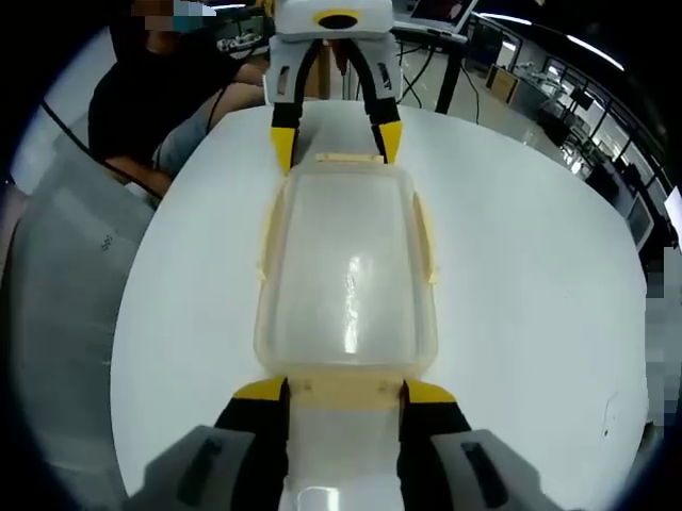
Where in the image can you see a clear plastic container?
(347, 267)

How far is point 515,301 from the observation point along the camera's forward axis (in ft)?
0.468

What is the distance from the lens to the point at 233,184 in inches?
7.38

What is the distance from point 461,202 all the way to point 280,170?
174 mm

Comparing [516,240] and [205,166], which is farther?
[205,166]

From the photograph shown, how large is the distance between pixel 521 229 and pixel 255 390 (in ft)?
0.858

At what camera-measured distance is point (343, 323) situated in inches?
5.01

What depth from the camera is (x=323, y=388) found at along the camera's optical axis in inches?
4.29

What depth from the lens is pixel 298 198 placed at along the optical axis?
0.544 feet

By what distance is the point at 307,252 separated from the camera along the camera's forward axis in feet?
0.479

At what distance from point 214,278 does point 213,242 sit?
33 mm

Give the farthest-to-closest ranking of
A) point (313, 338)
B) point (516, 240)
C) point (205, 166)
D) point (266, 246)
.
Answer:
point (205, 166), point (516, 240), point (266, 246), point (313, 338)

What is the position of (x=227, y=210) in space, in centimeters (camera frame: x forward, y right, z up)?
(17.4, -10.0, 5.5)

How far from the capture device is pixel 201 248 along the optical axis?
158mm

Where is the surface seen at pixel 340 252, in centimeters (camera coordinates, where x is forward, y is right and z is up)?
(14.6, -0.1, 1.3)

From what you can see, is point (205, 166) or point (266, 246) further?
point (205, 166)

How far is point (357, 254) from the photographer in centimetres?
14.5

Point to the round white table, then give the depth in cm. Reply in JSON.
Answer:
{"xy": [534, 277], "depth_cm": 15.2}
